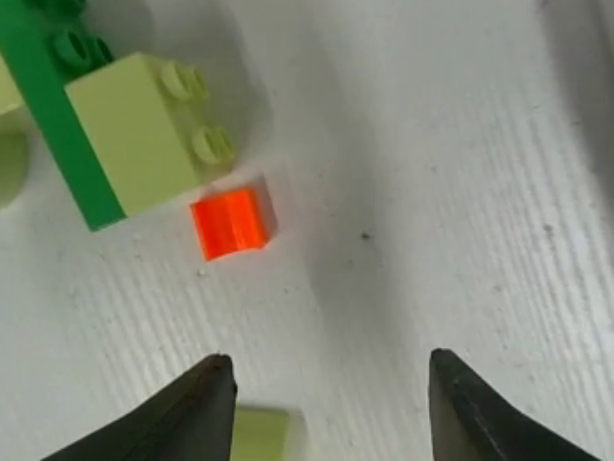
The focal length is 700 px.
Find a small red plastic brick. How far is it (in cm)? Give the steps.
Pixel: (229, 219)
Endpoints: (197, 233), (261, 215)
Size in the image = sqrt((261 - 197)^2 + (233 - 215)^2) = 66 px
Physical size: about 1.7 cm
Distance from the camera = focal length * physical size / size in the image = 700 * 1.7 / 66 = 18.0 cm
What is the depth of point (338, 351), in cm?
19.5
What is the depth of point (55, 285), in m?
0.20
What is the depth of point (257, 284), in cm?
19.2
